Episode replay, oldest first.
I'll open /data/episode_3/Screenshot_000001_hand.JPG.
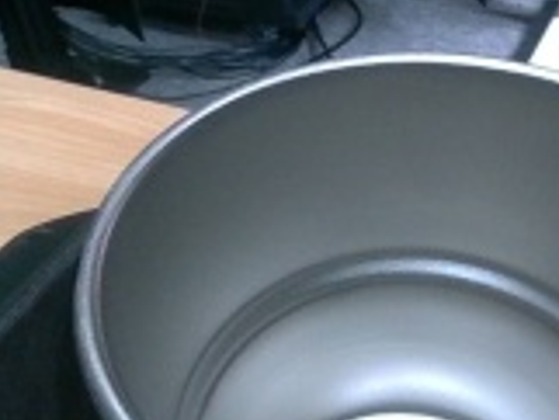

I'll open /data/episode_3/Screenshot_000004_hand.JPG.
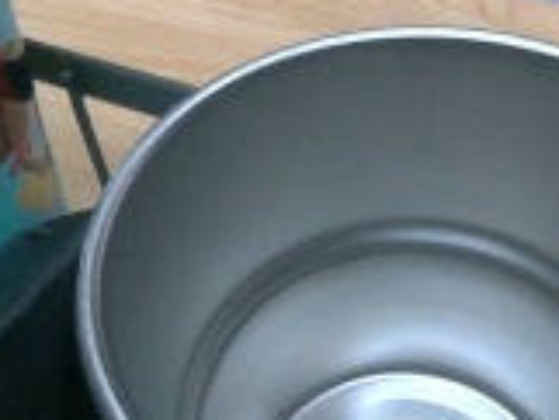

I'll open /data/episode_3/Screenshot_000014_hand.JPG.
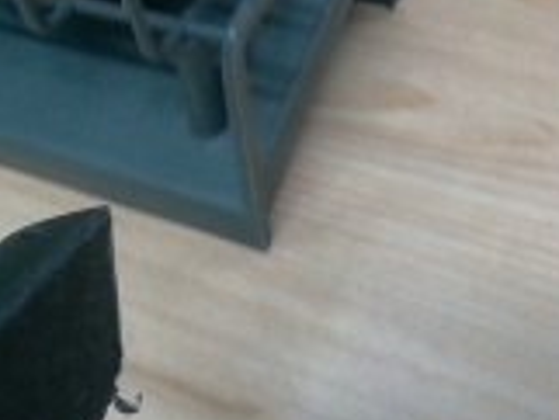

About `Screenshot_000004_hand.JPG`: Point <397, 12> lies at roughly 34.0cm from the camera.
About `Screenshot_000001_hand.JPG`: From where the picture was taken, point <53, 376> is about 7.7cm away.
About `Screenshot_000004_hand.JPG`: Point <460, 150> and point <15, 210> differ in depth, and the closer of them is point <460, 150>.
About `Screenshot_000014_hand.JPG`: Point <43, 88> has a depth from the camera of 18.8cm.
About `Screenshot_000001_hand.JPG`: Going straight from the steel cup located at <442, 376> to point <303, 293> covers 3.0cm.
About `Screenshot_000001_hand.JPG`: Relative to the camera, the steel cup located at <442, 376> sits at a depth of 13.0cm.
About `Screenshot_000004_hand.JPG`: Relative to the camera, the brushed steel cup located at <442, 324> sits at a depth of 12.8cm.
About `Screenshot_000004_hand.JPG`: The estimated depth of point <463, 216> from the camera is 11.6cm.
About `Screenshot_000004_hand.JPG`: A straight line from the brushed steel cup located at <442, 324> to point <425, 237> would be 1.7cm long.
